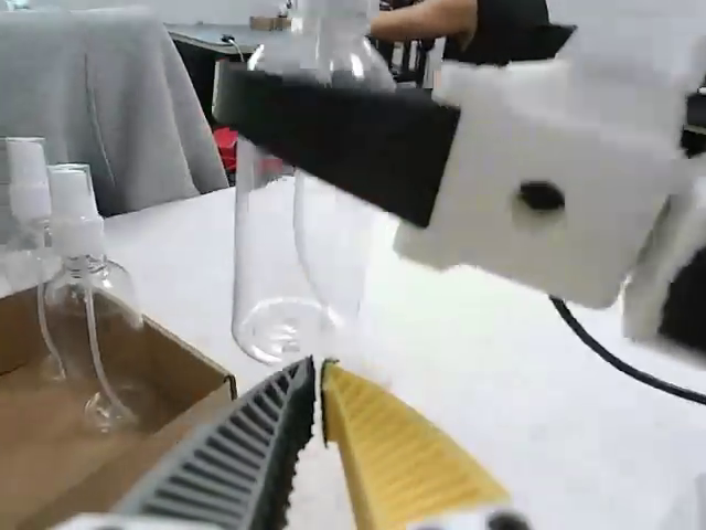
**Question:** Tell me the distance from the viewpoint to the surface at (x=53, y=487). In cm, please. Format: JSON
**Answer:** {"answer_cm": 26.8}

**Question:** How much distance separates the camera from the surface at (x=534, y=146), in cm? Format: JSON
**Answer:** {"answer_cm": 7.9}

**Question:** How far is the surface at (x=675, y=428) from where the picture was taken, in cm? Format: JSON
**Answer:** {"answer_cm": 29.3}

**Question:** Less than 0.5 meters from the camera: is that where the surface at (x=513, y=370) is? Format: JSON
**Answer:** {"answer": true}

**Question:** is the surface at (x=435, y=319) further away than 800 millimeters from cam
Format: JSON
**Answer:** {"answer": false}

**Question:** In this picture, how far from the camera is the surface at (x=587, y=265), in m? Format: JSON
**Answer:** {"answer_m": 0.083}

